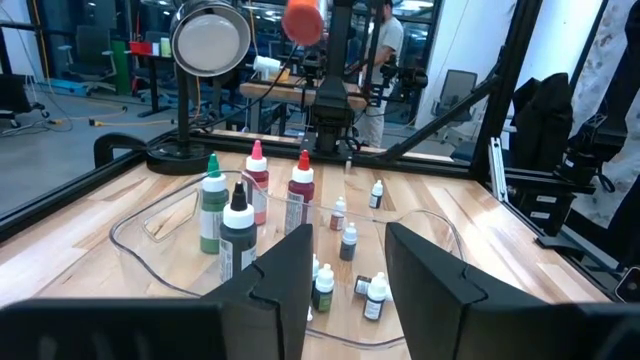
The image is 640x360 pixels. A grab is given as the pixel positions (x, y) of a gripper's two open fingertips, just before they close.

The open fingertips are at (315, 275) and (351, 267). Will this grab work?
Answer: No

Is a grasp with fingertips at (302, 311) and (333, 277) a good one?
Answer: Yes

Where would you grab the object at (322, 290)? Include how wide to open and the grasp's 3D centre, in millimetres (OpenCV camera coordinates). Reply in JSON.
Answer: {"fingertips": [[304, 292], [341, 298]], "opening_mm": 38, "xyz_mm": [0, 113, 325]}

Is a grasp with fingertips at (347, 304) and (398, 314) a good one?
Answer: Yes

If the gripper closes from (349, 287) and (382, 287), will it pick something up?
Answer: No

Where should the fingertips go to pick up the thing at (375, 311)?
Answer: [[353, 305], [389, 305]]

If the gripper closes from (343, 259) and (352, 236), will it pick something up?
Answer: Yes

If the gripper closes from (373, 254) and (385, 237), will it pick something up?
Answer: No

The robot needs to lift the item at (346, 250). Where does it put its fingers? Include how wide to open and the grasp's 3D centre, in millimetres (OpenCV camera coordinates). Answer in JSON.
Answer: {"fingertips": [[333, 244], [362, 250]], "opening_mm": 38, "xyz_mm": [32, 82, 415]}

